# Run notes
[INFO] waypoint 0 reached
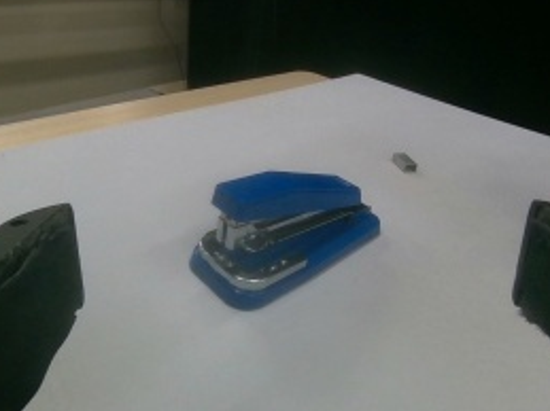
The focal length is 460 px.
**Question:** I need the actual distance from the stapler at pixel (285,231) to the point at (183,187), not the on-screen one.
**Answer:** 11.5 centimetres.

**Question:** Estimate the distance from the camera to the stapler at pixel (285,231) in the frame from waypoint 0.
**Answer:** 27.5 centimetres.

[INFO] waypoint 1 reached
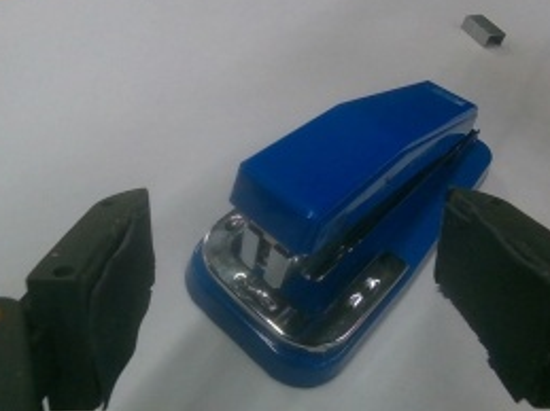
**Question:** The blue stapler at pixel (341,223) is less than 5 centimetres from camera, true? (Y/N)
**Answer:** N.

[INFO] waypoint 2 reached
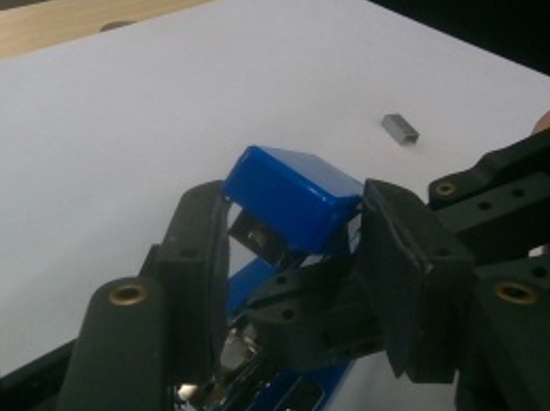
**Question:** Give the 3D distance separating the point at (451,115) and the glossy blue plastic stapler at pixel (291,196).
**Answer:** 29.3 centimetres.

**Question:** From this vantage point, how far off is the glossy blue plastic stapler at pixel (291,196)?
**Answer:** 9.6 centimetres.

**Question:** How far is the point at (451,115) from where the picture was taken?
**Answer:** 35.2 centimetres.

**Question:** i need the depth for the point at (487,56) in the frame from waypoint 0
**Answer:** 85.9 centimetres.

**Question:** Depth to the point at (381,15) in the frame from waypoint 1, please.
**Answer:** 29.0 centimetres.

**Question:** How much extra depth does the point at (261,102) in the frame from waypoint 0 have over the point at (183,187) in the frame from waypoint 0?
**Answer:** 18.5 centimetres.

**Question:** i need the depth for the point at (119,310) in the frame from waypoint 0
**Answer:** 24.0 centimetres.

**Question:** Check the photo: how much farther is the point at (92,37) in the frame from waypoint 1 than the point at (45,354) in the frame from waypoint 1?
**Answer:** 16.8 centimetres.

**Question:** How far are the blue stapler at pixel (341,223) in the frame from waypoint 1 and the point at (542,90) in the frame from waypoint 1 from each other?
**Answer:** 20.5 centimetres.

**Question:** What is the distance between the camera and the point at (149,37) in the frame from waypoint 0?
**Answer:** 167.4 centimetres.

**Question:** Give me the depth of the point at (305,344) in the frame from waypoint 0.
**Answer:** 23.8 centimetres.

